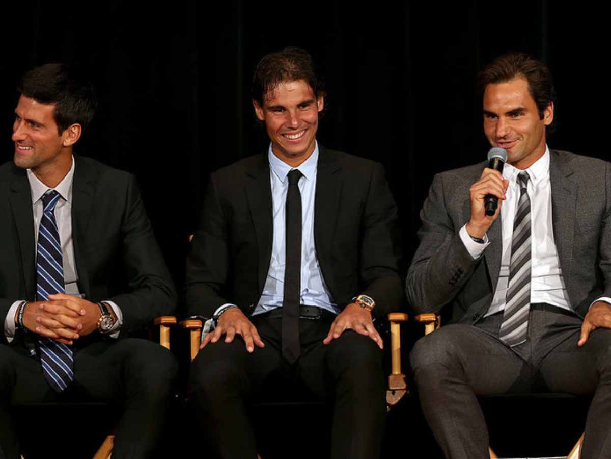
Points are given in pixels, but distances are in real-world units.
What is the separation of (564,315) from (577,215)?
13.9 inches

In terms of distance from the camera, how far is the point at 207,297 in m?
7.11

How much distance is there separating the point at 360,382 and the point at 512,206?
1.26 metres

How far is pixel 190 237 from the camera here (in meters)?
8.16

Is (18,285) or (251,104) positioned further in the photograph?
(251,104)

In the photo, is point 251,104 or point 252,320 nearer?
point 252,320

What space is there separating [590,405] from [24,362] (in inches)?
73.6

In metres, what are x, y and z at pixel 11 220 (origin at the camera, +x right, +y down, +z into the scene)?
(-1.02, -0.03, 6.97)

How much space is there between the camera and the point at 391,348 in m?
7.38

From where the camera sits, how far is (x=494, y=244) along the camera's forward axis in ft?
22.8

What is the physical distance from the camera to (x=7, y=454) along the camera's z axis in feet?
20.1

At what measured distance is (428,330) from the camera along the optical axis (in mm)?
6973

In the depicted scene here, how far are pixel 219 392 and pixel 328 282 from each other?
1.07m

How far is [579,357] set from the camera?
253 inches

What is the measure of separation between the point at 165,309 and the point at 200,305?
127mm

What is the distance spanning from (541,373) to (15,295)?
1805 mm

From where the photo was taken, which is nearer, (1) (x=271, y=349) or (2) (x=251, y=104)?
(1) (x=271, y=349)

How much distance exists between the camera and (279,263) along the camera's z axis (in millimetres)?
7297

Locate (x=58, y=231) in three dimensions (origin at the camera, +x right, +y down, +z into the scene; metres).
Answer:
(-0.87, 0.01, 7.06)

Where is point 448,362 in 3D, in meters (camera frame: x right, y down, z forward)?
(0.45, 0.42, 6.27)

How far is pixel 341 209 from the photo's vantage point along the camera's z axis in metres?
7.29
